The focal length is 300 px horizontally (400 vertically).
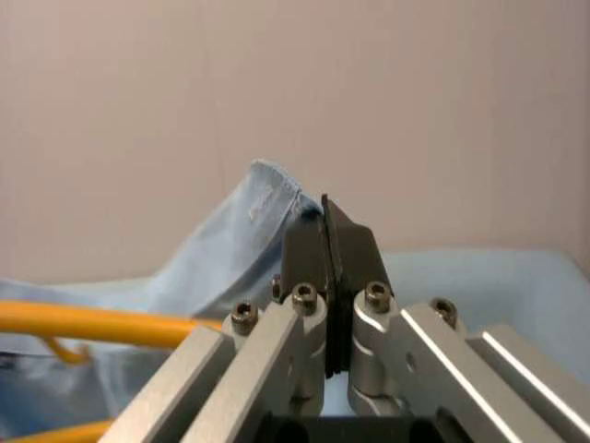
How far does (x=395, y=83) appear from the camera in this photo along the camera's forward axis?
566mm

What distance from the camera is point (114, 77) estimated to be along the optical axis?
0.669 meters

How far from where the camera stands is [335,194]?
63.7 centimetres

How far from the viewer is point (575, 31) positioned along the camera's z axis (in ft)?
1.611

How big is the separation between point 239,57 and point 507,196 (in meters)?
0.561

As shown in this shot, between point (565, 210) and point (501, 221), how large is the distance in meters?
0.101

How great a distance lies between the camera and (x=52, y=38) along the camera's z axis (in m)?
0.677

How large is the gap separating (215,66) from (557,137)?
2.142ft

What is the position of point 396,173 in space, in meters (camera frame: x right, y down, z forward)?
(0.210, -0.077, 0.599)

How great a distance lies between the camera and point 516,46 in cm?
51.3

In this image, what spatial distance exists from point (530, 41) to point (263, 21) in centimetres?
47.8

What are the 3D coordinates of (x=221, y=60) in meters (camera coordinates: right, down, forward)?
(-0.147, -0.255, 0.621)

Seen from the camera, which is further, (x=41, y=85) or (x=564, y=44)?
(x=41, y=85)

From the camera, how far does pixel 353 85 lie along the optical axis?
583 mm

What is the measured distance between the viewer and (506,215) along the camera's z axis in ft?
1.849

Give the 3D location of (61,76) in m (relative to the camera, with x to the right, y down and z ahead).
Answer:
(-0.540, -0.259, 0.691)

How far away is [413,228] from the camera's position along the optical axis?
611 mm

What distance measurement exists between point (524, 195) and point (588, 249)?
4.97 inches

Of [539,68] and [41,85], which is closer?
[539,68]

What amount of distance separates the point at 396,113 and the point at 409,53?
84 mm
